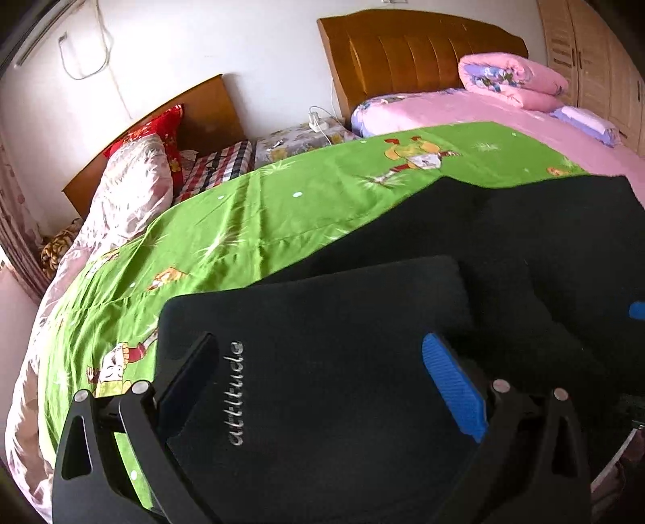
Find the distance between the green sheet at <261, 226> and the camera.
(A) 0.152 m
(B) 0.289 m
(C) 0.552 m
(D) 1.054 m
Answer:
B
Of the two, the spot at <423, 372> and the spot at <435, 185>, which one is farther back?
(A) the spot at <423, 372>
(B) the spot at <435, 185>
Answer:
B
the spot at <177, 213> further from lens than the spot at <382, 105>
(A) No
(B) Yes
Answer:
A
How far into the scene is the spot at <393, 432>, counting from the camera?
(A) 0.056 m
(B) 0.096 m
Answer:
B
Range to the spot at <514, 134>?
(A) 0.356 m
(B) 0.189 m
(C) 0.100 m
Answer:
A
